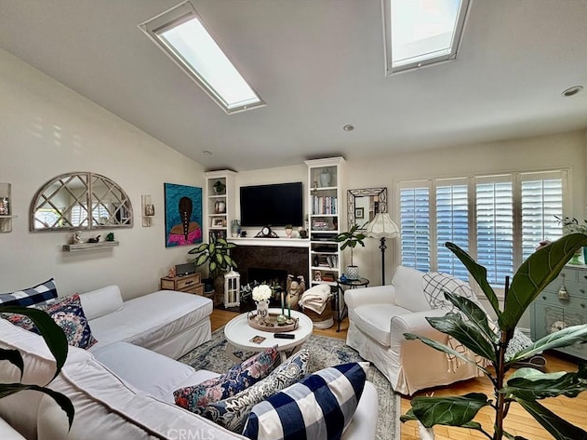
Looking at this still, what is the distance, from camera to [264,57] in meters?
2.00

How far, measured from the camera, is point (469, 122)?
2.61 meters

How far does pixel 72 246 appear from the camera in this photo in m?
2.57

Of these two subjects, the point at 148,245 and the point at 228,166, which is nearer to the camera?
the point at 148,245

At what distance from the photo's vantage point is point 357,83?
2.19 metres

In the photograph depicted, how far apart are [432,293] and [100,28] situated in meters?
3.58

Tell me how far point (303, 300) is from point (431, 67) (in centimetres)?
270

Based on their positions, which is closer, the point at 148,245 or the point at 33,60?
the point at 33,60

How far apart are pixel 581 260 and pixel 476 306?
2.60 metres

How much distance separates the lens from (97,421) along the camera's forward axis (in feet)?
2.32

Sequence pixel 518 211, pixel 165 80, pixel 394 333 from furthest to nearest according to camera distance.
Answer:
1. pixel 518 211
2. pixel 165 80
3. pixel 394 333

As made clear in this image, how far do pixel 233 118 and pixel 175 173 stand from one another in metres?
1.54

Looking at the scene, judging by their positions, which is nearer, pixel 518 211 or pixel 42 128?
pixel 42 128

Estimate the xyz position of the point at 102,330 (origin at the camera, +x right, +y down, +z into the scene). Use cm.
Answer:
(-163, 94, 208)

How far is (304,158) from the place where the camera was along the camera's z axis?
376 cm

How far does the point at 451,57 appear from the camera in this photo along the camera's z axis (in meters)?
1.85

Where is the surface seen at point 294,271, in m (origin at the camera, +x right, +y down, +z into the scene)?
(0.01, 0.79, 3.81)

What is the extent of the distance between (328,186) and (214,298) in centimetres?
265

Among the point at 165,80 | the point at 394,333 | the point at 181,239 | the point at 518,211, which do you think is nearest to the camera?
the point at 394,333

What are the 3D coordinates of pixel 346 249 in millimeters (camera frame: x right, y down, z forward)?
(789, 440, 3648)

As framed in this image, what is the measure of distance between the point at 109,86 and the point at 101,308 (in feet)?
7.45

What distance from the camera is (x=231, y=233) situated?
4.30m

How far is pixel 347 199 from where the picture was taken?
3.72m
